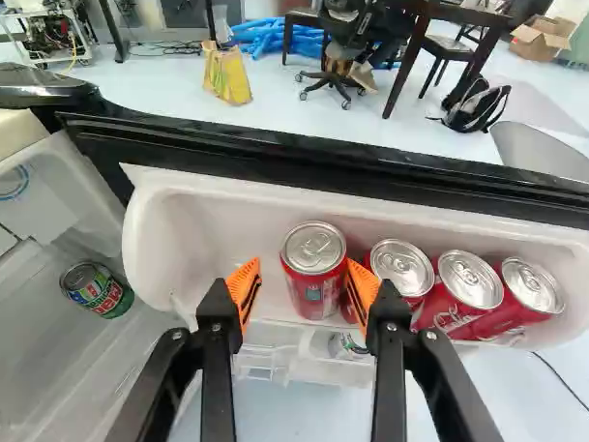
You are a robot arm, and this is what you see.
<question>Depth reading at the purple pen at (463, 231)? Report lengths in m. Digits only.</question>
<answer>purple pen not visible</answer>
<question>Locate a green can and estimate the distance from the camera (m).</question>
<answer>(99, 290), 0.37 m</answer>
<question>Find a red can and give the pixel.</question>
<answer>(315, 278)</answer>
